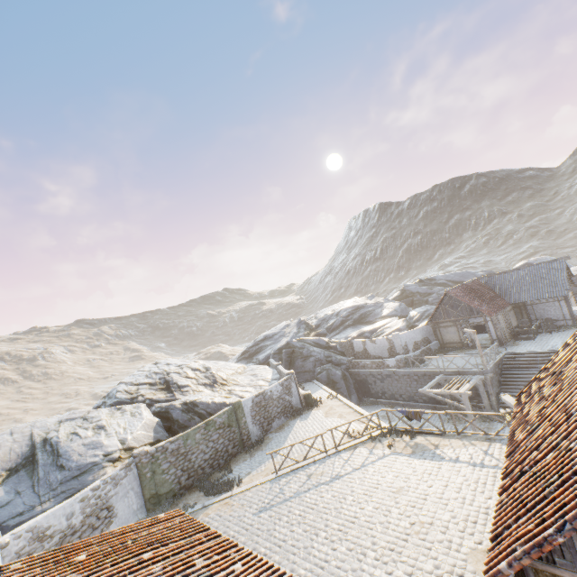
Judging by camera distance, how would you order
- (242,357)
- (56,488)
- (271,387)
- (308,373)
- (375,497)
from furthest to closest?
(242,357), (308,373), (271,387), (56,488), (375,497)

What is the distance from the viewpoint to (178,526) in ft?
26.4

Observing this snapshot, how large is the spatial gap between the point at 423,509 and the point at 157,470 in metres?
13.1

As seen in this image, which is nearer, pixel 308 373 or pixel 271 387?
pixel 271 387

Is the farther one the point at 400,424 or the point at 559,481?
the point at 400,424

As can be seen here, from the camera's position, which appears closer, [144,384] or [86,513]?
[86,513]

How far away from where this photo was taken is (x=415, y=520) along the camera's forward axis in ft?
33.0

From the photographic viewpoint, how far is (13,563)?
652 cm

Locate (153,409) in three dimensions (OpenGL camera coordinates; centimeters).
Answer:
(-1010, -909, -2162)

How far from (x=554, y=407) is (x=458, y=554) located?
541 centimetres

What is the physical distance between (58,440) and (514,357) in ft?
105

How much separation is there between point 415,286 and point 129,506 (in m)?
46.6

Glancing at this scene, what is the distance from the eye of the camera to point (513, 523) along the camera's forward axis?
517cm

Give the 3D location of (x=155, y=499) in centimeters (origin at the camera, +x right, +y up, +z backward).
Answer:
(-694, -1099, -1506)

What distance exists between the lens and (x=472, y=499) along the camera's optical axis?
10.2m

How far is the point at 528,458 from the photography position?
20.7 feet

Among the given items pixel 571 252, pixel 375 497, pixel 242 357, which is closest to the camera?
pixel 375 497

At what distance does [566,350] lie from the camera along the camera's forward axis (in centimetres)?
875

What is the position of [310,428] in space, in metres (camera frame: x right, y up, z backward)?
(1.52, -9.66, -19.88)

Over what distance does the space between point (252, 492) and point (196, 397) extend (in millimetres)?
9675

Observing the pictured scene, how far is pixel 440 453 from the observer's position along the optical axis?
13336 millimetres

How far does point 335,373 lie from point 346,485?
61.0 feet

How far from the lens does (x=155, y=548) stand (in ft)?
22.8
